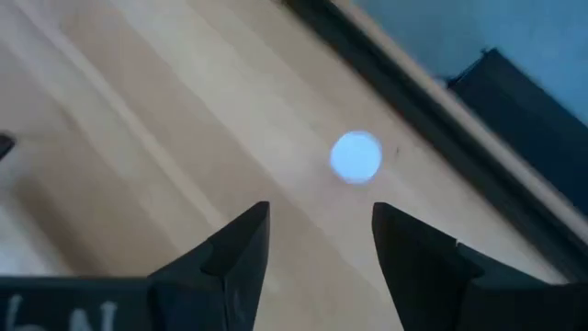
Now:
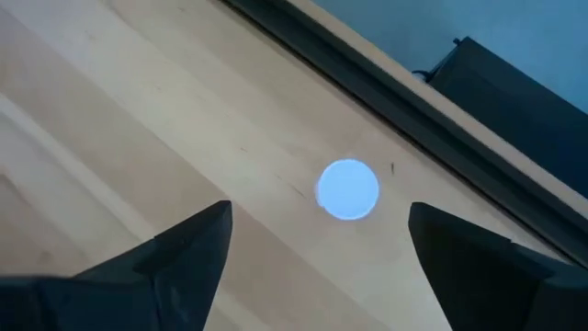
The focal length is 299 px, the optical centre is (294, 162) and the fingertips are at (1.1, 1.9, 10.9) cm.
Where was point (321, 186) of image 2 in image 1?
[333, 152]
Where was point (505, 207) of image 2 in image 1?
[488, 196]
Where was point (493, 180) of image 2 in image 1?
[481, 172]
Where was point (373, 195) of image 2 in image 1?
[375, 163]
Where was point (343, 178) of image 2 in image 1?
[352, 147]
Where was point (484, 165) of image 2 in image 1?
[475, 159]
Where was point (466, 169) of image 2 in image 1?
[459, 160]
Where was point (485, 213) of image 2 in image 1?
[469, 200]
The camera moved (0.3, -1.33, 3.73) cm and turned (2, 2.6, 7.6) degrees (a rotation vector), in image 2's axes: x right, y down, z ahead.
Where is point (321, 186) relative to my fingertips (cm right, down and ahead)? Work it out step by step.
Match in image 1: (333, 152)
Lens distortion: small
Corrected for the turn = (333, 152) rotated by (-2, -2.6, -7.6) degrees = (318, 158)
Shift in y = 158 - 186 = -28 px
Pixels from centre = 158 - 162 = -4 px
Depth = (focal length * move down - pixels from centre * move ahead) / shift = (299 * (-1.33) - (-4) * 3.73) / (-28) = (-397.67 - (-14.92)) / (-28) = -382.75 / (-28) = 13.7 cm
Right of the camera = (x - centre x) * depth / focal length = (321 - 294) * 13.7 / 299 = 1.2 cm
Down from the camera = (y - centre y) * depth / focal length = (186 - 162) * 13.7 / 299 = 1.1 cm
From the fingertips = (right, down, depth) - fingertips = (1.2, 1.1, 13.7) - (1.1, 1.9, 10.9) = (0.1, -0.8, 2.8) cm
Between the fingers? no
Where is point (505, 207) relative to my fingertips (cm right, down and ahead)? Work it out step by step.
Match in image 1: (488, 196)
Lens distortion: small
Corrected for the turn = (488, 196) rotated by (-2, -2.6, -7.6) degrees = (473, 181)
Shift in x = 473 - 505 = -32 px
Pixels from centre = 473 - 294 = 179 px
Depth = (focal length * move right - pixels from centre * move ahead) / shift = (299 * 0.3 - 179 * 3.73) / (-32) = (89.7 - 667.67) / (-32) = -577.97 / (-32) = 18.1 cm
Right of the camera ≈ 13.0 cm
Down from the camera ≈ 2.7 cm
From the fingertips = (right, down, depth) - fingertips = (13.0, 2.7, 18.1) - (1.1, 1.9, 10.9) = (11.9, 0.8, 7.2) cm
Between the fingers? no
